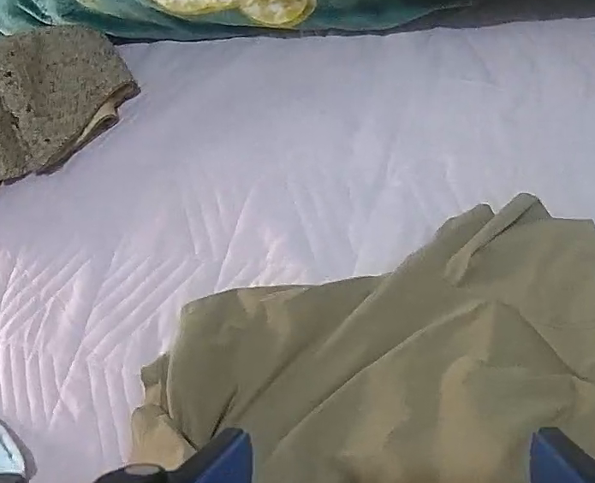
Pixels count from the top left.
which is nearer, the crumpled tan garment at [424, 382] or the surface at [170, 343]
The crumpled tan garment at [424, 382]

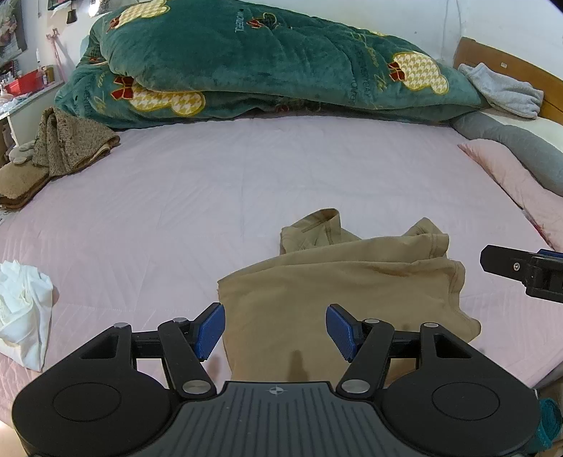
which is nearer, the surface at [244, 62] or the pink bed at [208, 196]
The pink bed at [208, 196]

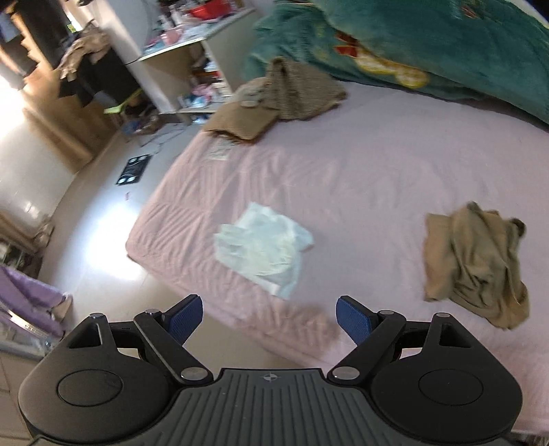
which is nearer, the brown knit garment at [294, 89] or the white crumpled garment at [264, 247]
The white crumpled garment

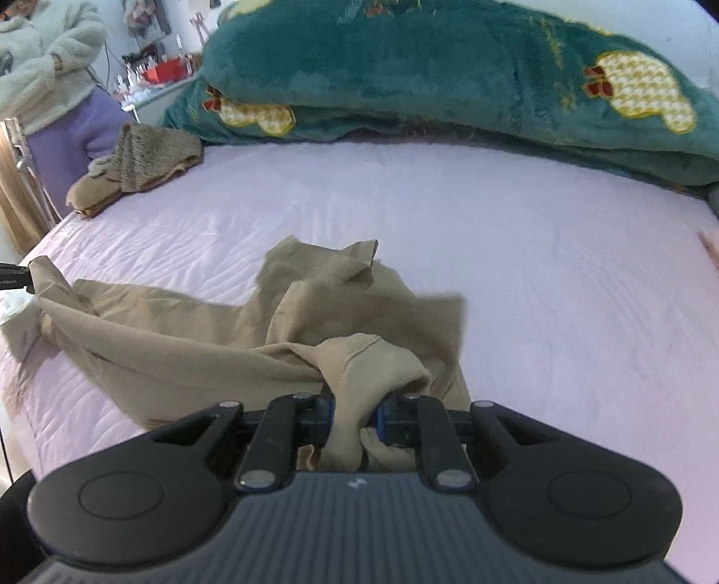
which is nearer, the surface at [577, 416] or the surface at [561, 282]
The surface at [577, 416]

